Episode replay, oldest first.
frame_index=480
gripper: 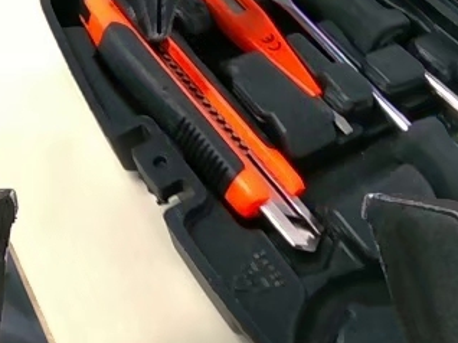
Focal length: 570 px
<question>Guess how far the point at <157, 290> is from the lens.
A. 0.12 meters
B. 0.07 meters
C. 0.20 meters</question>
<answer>C. 0.20 meters</answer>
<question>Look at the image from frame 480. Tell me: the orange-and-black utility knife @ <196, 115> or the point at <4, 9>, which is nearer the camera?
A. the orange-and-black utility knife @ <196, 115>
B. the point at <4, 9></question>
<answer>A. the orange-and-black utility knife @ <196, 115></answer>
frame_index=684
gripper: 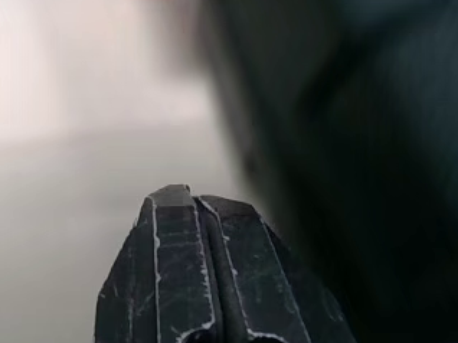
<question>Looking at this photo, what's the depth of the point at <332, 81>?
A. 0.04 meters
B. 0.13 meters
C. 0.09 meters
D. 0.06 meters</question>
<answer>C. 0.09 meters</answer>
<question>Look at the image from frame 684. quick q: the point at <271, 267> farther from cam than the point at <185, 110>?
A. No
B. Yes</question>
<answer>A. No</answer>
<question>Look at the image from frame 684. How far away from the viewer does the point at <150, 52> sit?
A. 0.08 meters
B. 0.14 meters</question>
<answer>B. 0.14 meters</answer>
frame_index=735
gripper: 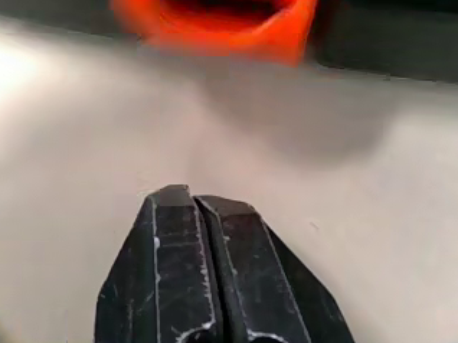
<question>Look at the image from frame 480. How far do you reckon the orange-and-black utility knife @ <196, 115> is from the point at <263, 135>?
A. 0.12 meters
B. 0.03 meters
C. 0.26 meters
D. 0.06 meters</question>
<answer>B. 0.03 meters</answer>
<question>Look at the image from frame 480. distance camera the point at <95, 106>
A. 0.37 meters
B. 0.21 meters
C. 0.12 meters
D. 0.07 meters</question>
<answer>B. 0.21 meters</answer>
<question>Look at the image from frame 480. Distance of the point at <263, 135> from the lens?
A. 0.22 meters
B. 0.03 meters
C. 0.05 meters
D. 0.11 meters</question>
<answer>A. 0.22 meters</answer>
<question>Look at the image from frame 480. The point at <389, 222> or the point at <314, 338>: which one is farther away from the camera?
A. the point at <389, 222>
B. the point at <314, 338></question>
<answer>B. the point at <314, 338></answer>
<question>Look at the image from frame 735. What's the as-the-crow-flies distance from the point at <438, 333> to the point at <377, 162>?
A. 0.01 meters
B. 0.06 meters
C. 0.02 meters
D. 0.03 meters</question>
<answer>D. 0.03 meters</answer>
